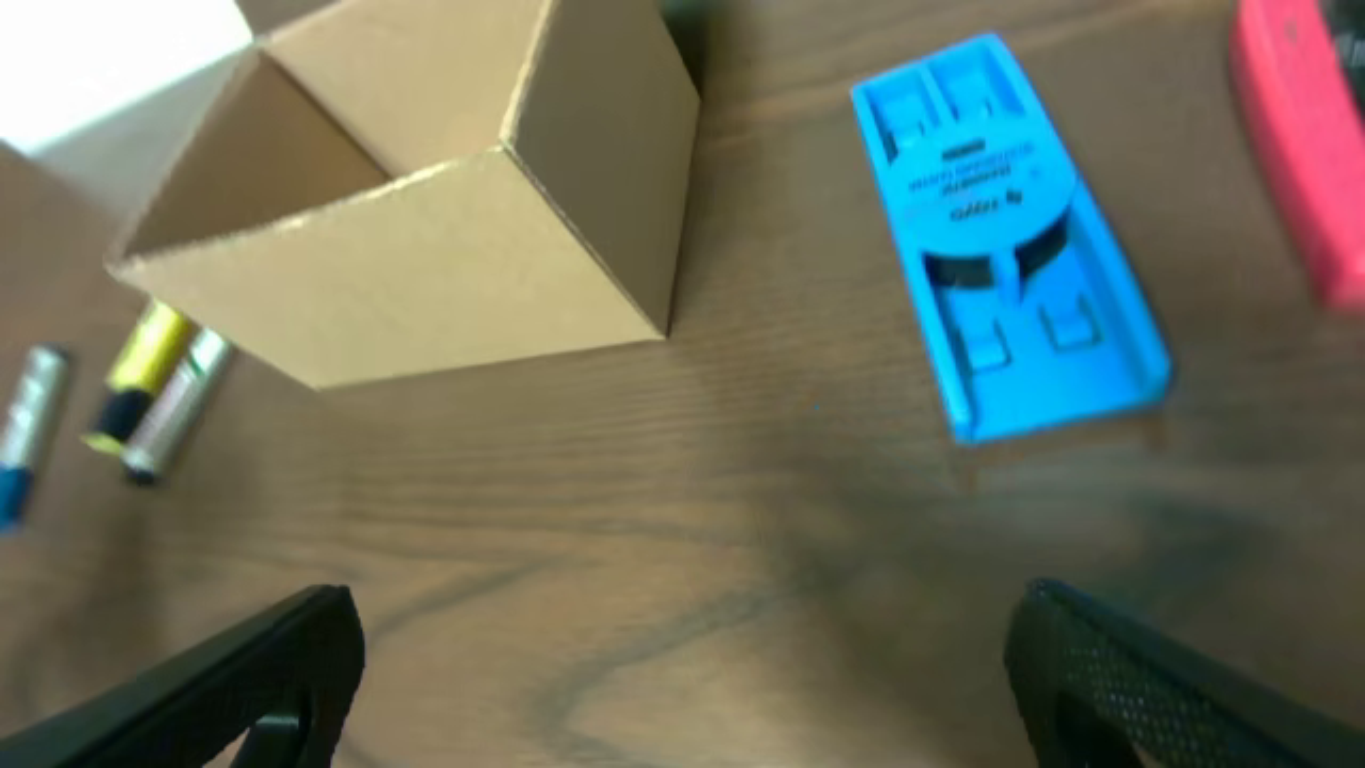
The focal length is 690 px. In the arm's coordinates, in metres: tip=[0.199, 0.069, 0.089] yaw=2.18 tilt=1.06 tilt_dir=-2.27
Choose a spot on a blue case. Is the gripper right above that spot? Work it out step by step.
Blue case: pixel (1046, 344)
Where the gripper would land: (848, 720)
Error right in the picture ~ 0.069 m
Error up in the picture ~ 0.090 m
Picture right, in the arm's axes = (cos(yaw), sin(yaw)) = (cos(2.18), sin(2.18)) = (-0.572, 0.820)
Picture up, in the arm's axes = (-sin(yaw), cos(yaw)) = (-0.820, -0.572)
Move = error right * picture right + error up * picture up = 0.069 * (-0.572, 0.820) + 0.090 * (-0.820, -0.572) = (-0.113, 0.005) m
Goal = tip + move = (0.199, 0.069) + (-0.113, 0.005) = (0.086, 0.074) m
Distance to move = sqrt((-0.113)**2 + 0.005**2) = 0.113 m
Lined up (within 0.02 m)? 0.113 >= 0.02, so no
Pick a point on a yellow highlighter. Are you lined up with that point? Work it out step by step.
Yellow highlighter: pixel (158, 340)
Where the gripper would land: (848, 720)
Error right in the picture ~ -0.381 m
Error up in the picture ~ 0.218 m
Picture right, in the arm's axes = (cos(yaw), sin(yaw)) = (cos(2.18), sin(2.18)) = (-0.572, 0.820)
Picture up, in the arm's axes = (-sin(yaw), cos(yaw)) = (-0.820, -0.572)
Move = error right * picture right + error up * picture up = -0.381 * (-0.572, 0.820) + 0.218 * (-0.820, -0.572) = (0.039, -0.437) m
Goal = tip + move = (0.199, 0.069) + (0.039, -0.437) = (0.238, -0.368) m
Distance to move = sqrt(0.039**2 + (-0.437)**2) = 0.439 m
Lined up (within 0.02 m)? 0.439 >= 0.02, so no
